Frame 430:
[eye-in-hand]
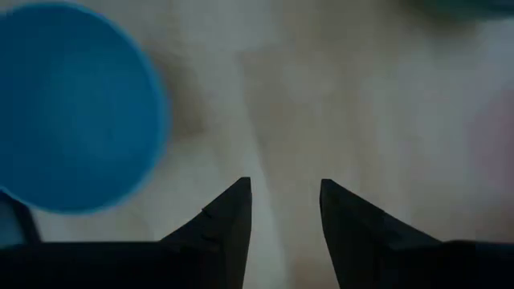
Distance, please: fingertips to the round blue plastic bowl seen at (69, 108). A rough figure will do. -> 23 cm.
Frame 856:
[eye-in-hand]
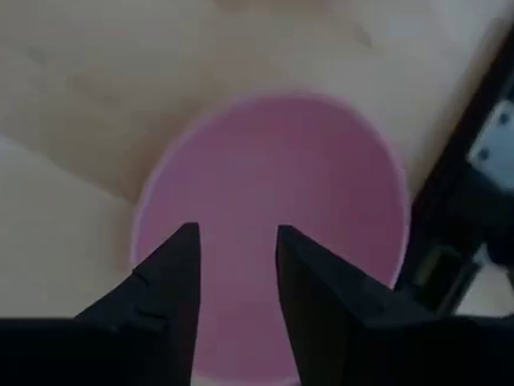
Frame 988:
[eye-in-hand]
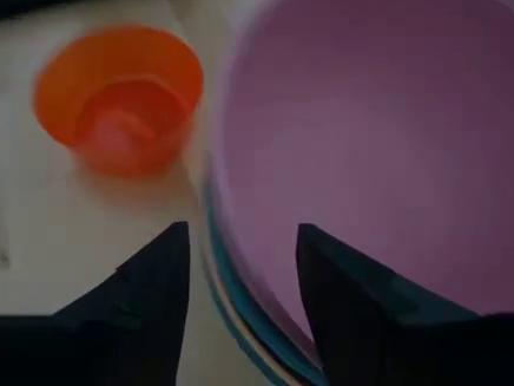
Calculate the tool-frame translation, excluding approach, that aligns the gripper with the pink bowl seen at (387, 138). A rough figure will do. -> Right: 7 cm, then up: 1 cm.
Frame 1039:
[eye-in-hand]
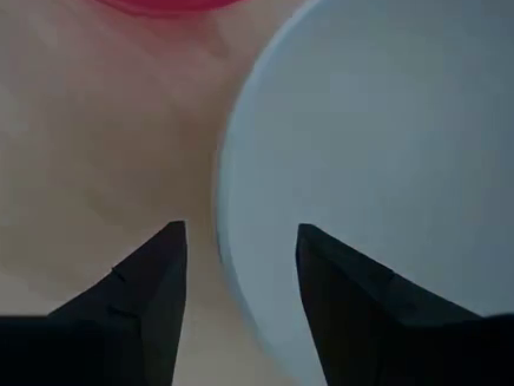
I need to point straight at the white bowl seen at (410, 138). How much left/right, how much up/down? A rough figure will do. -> Right: 8 cm, then up: 1 cm.
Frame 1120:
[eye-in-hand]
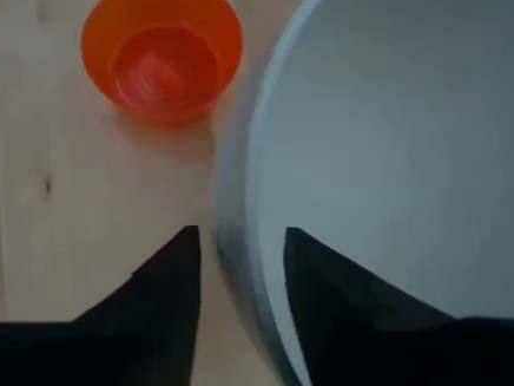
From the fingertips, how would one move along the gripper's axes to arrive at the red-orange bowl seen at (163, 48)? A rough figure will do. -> Left: 4 cm, then up: 4 cm, then forward: 25 cm.
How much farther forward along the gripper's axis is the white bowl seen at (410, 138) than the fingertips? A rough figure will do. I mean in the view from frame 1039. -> 6 cm.
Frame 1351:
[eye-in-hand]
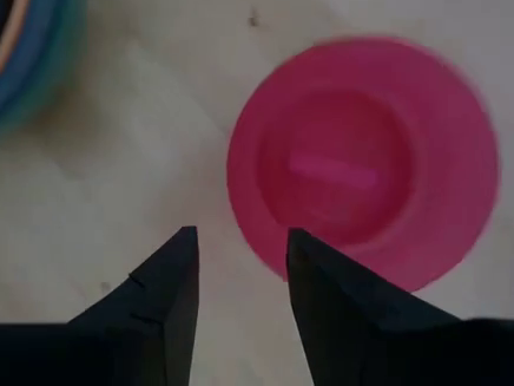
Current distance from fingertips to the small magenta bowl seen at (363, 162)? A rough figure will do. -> 14 cm.
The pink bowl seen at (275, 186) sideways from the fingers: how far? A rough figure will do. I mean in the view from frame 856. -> Right: 4 cm.
